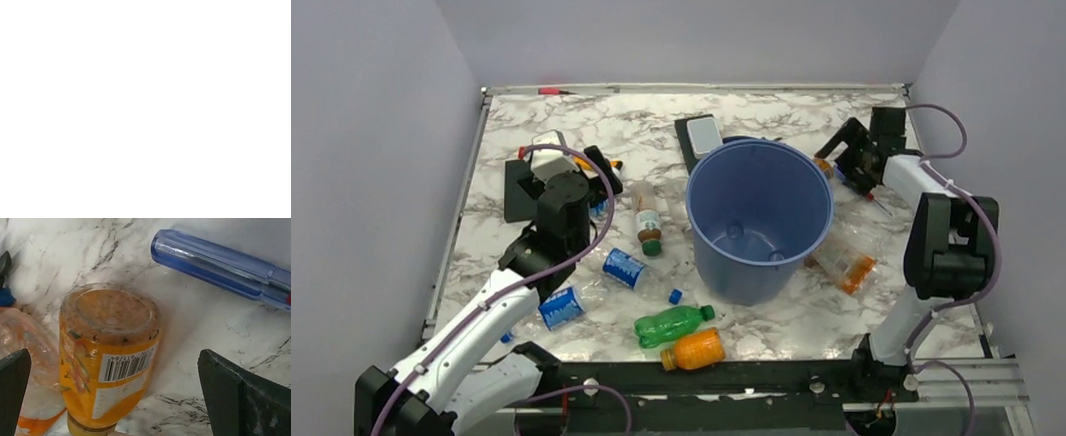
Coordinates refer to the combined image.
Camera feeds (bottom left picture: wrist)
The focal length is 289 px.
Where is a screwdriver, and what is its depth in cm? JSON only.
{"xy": [240, 275], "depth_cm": 14.9}
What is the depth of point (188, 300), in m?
0.187
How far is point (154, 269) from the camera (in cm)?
19.2
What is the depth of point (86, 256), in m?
0.215
